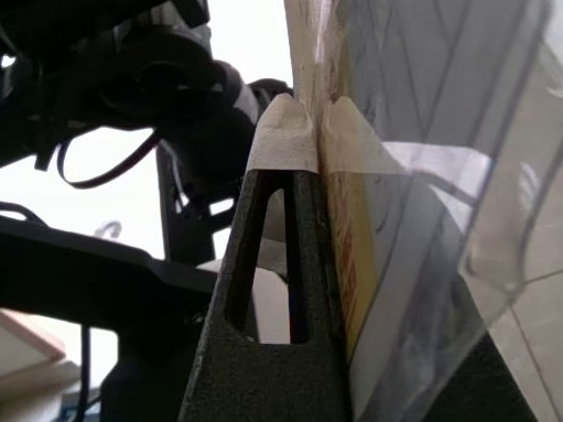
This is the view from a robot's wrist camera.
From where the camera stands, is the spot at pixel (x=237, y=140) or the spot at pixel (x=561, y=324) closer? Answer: Of the spot at pixel (x=237, y=140) and the spot at pixel (x=561, y=324), the camera is closer to the spot at pixel (x=237, y=140).
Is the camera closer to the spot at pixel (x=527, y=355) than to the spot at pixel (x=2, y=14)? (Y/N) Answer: N.
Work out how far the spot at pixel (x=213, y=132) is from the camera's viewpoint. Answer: The spot at pixel (x=213, y=132) is at a depth of 50.6 centimeters.
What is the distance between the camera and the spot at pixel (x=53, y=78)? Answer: The spot at pixel (x=53, y=78) lies at roughly 44.8 centimeters from the camera.
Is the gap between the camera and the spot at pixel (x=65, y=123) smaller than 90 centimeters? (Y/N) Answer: Y.
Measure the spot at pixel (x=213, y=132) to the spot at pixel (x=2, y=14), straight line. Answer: distance from the spot at pixel (x=213, y=132) to the spot at pixel (x=2, y=14) is roughly 16.2 centimeters
